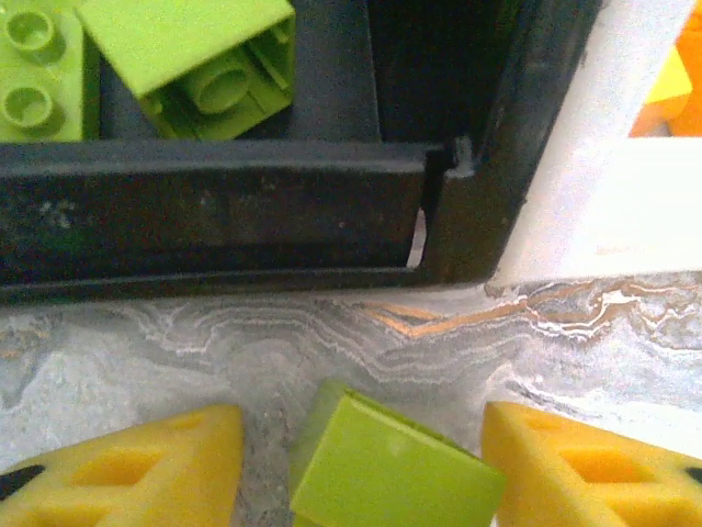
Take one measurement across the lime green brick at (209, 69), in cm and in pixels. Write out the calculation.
Physical size ~ 3.5 cm
Opposite edges: (115, 69), (293, 69)
Size in pixels = 293 - 115 = 178 px
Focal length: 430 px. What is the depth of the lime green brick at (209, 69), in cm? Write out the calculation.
Depth = focal length * physical size / size in pixels = 430 * 3.5 / 178 = 8.5 cm
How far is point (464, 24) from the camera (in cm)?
6.2
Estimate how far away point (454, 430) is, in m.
0.10
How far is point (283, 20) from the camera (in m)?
0.08
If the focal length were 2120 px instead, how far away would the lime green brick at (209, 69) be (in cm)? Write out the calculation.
Depth = focal length * physical size / size in pixels = 2120 * 3.5 / 178 = 41.7 cm
